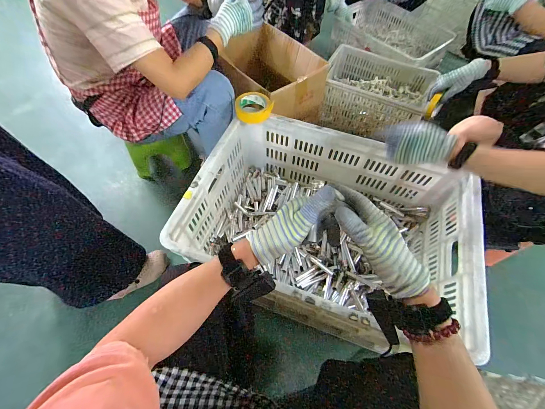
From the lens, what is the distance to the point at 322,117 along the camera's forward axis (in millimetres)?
1172

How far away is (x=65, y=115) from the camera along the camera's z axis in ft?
3.75

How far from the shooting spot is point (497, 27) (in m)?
1.06

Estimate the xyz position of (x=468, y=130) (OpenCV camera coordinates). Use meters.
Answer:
(0.488, -0.184, 0.618)

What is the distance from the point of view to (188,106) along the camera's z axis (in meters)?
0.72

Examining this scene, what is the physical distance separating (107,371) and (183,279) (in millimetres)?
126

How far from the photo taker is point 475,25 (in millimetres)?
1079

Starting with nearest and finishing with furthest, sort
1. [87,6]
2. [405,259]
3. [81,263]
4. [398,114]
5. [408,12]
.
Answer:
1. [405,259]
2. [87,6]
3. [81,263]
4. [398,114]
5. [408,12]

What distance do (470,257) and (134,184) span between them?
1153mm

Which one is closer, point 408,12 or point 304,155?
point 304,155

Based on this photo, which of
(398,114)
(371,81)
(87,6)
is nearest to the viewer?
(87,6)

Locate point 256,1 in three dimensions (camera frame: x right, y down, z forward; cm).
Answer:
(-4.5, -56.2, 68.6)

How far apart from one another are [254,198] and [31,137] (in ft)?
3.74

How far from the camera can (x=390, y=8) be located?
1294mm

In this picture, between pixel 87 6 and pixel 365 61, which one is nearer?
pixel 87 6

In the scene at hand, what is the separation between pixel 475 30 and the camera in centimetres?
107.2

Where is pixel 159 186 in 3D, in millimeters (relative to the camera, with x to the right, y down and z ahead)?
(-498, -79, 1094)

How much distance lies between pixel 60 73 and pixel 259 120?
0.58 metres

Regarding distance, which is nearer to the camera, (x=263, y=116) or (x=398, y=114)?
(x=263, y=116)

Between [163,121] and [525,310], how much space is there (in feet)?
5.58

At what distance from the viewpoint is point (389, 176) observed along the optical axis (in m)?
0.75

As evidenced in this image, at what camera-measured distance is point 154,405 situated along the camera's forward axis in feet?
0.98

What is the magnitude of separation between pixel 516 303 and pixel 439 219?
2.936 ft
